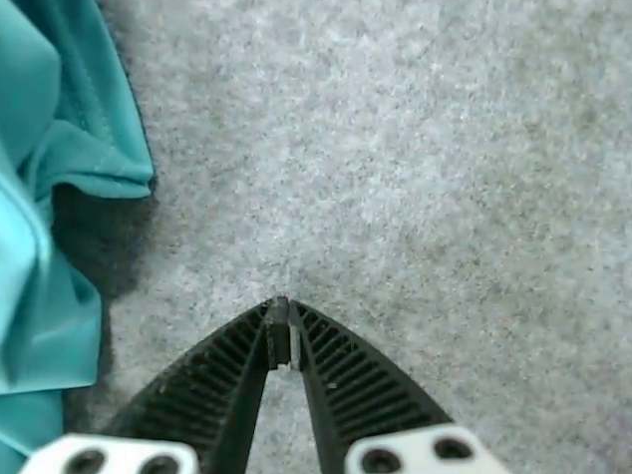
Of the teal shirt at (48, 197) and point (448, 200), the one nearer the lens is the teal shirt at (48, 197).
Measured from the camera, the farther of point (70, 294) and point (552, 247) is point (552, 247).
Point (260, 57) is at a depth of 13.2 cm.
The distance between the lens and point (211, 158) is 13.3 cm.
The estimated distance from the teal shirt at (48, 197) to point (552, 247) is 13.8 cm.
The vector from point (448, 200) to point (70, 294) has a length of 10.7 cm.
